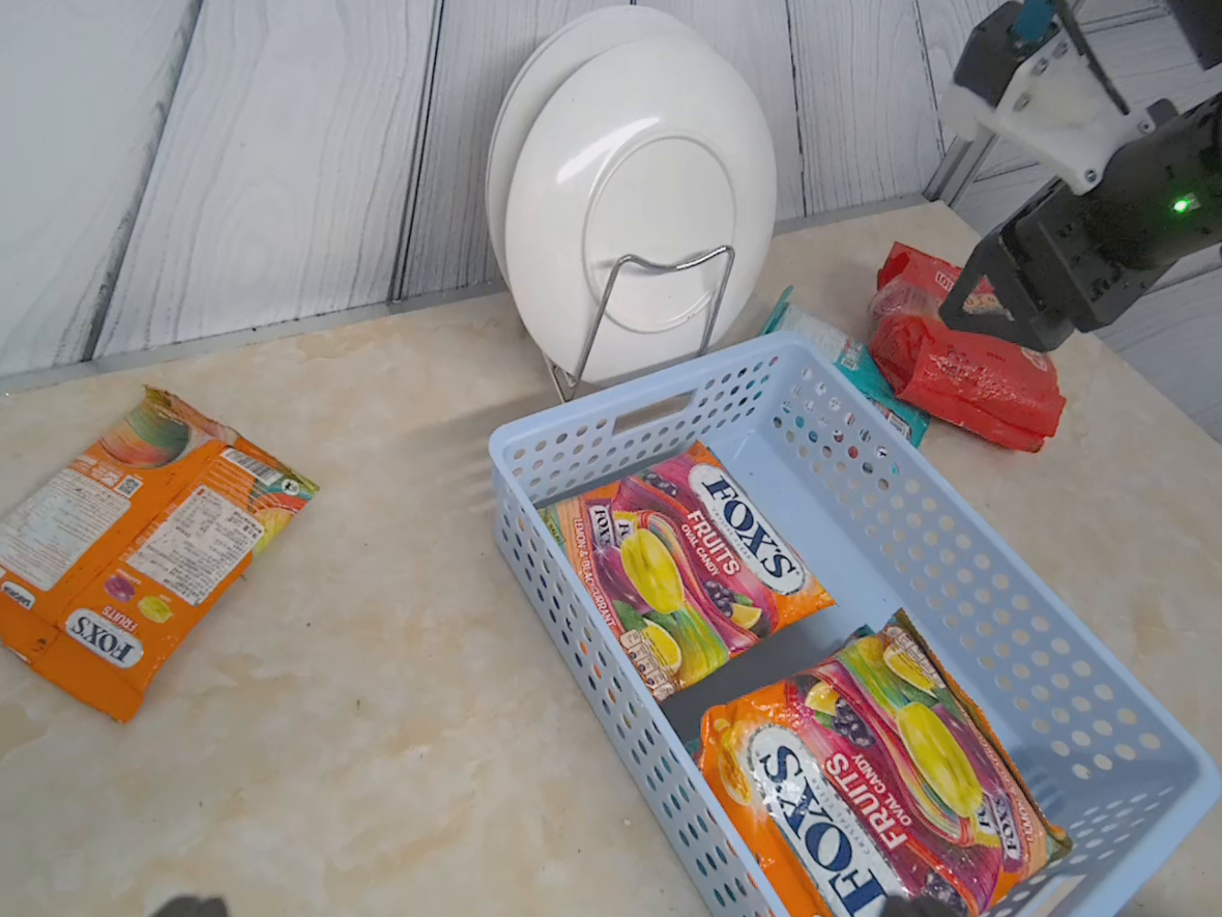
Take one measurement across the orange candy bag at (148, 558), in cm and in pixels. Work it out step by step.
Real size ≈ 12.3 cm
Opposite edges: (51, 479), (211, 610)
Size in pixels = √((211 - 51)² + (610 - 479)²) = 207 px
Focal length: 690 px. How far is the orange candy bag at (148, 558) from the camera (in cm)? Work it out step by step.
Distance = focal length · real size / size in pixels = 690 · 12.3 / 207 = 41.0 cm
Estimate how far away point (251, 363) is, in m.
0.49
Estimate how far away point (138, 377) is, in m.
0.47
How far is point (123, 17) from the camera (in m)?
0.37
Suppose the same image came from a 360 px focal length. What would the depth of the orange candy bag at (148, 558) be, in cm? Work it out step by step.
Distance = focal length · real size / size in pixels = 360 · 12.3 / 207 = 21.4 cm
